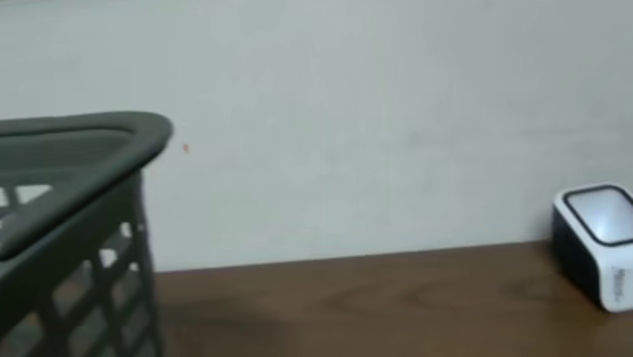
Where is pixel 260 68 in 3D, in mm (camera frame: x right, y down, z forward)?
(-63, -123, 599)

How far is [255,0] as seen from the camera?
575 mm

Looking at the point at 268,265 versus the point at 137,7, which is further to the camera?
the point at 268,265

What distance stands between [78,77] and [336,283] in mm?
385

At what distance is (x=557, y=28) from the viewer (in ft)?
1.859

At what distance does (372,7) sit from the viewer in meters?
0.570

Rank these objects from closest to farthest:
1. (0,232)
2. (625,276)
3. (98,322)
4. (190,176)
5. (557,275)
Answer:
1. (0,232)
2. (98,322)
3. (625,276)
4. (557,275)
5. (190,176)

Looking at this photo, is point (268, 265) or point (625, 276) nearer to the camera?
point (625, 276)

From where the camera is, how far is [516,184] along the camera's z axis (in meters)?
0.630

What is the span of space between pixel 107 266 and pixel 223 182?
41.1 centimetres

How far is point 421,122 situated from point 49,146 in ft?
1.348

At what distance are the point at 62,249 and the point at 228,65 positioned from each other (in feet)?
1.416

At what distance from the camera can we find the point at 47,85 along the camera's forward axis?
62.0cm

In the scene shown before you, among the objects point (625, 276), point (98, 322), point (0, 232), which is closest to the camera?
point (0, 232)

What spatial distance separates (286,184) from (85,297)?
431mm

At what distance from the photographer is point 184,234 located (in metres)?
0.679

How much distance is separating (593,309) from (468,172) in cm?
20.1

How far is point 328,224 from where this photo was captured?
0.663m

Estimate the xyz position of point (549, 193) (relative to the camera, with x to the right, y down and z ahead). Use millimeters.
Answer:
(280, 19, 632)

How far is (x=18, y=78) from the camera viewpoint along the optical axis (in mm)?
618

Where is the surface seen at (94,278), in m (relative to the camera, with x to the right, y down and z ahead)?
(-0.097, 0.044, 0.228)

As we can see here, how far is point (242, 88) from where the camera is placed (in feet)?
1.993

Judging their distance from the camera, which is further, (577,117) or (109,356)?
(577,117)
